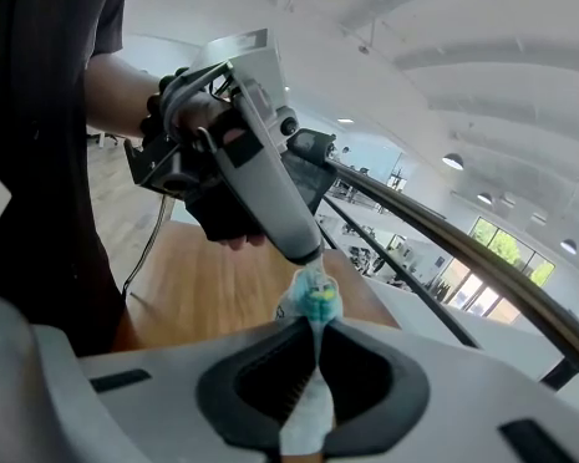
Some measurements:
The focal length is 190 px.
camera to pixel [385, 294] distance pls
Roughly 82 in
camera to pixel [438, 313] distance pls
Roughly 18 in
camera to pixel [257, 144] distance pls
Roughly 4 in
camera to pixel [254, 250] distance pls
Roughly 21 in
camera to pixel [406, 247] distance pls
Roughly 267 in
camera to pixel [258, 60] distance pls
Roughly 4 in
